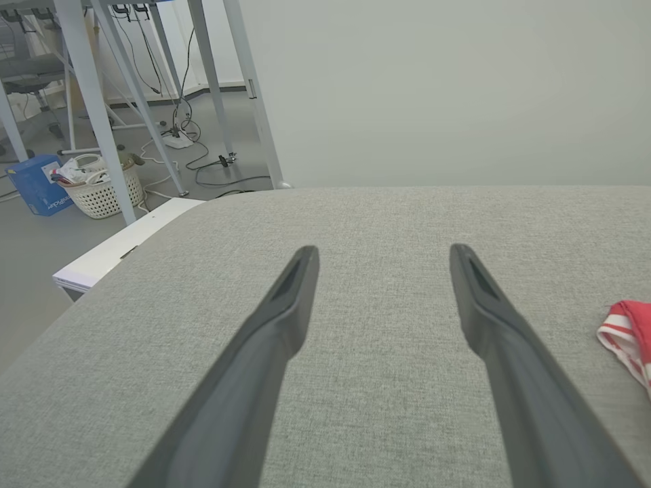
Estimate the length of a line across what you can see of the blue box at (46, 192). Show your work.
True size ≈ 22.8 cm
Edge pixels: (29, 158), (56, 212)
Size in the image = sqrt((56 - 29)^2 + (212 - 158)^2) = 60 px
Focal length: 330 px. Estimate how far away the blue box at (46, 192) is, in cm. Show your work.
Distance from the camera = focal length * true size / size in the image = 330 * 22.8 / 60 = 125.4 cm
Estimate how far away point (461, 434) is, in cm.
17.4
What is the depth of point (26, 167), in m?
1.22
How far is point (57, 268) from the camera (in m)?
1.01
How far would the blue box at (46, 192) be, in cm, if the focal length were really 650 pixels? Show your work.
Distance from the camera = focal length * true size / size in the image = 650 * 22.8 / 60 = 247.0 cm
